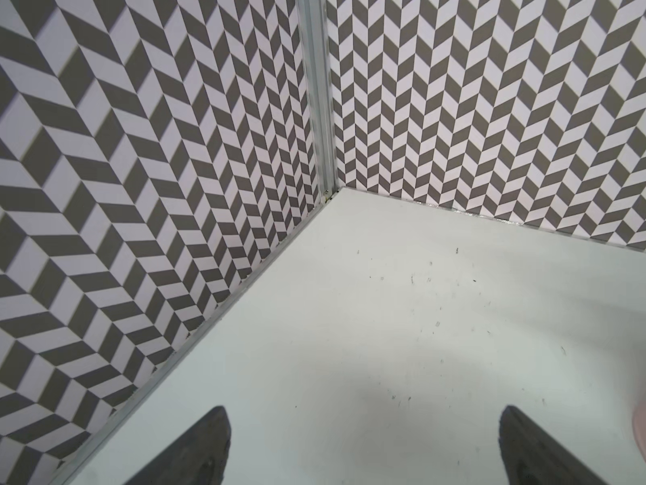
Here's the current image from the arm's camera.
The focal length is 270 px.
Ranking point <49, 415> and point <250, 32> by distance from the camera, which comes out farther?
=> point <250, 32>
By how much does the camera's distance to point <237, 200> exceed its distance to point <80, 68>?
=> 6.5 inches
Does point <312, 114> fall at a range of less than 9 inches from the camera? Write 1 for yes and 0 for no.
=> 0
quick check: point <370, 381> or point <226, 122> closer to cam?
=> point <370, 381>
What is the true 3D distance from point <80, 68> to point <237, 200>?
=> 7.5 inches
